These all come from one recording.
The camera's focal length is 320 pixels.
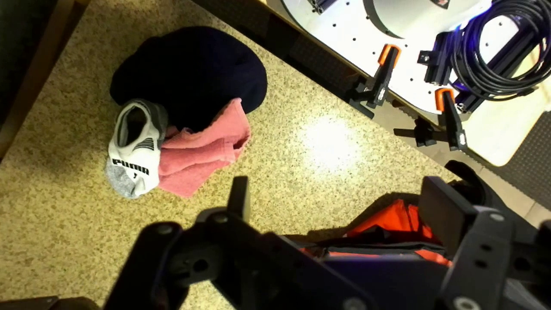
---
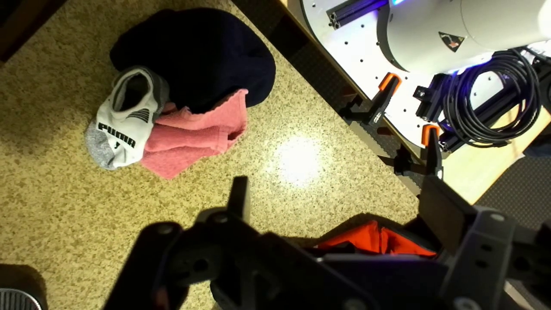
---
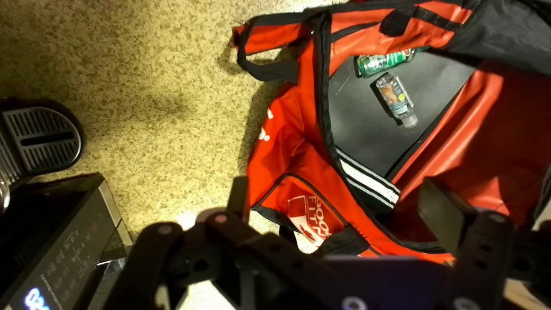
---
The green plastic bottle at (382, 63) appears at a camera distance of 49cm.
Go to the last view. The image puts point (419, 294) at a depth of 8cm.
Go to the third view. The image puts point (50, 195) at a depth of 44cm.
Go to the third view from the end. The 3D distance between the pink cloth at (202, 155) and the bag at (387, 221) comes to 32cm.
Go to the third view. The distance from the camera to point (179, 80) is 48cm.
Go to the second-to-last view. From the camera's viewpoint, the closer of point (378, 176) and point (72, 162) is point (72, 162).
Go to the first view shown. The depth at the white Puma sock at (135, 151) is 42cm.
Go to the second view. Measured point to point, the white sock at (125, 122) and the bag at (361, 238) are 40cm apart.
